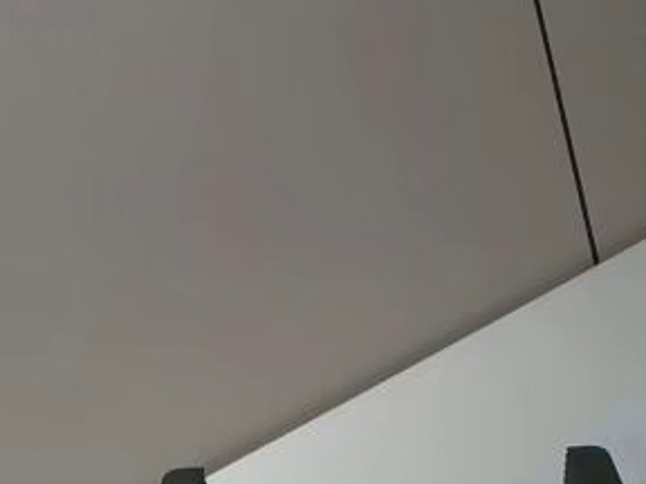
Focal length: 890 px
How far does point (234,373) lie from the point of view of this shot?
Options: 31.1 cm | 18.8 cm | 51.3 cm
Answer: 51.3 cm
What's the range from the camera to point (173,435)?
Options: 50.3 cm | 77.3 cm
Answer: 50.3 cm
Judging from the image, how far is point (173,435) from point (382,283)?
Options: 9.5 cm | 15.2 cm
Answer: 15.2 cm
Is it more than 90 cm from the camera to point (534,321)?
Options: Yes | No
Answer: No
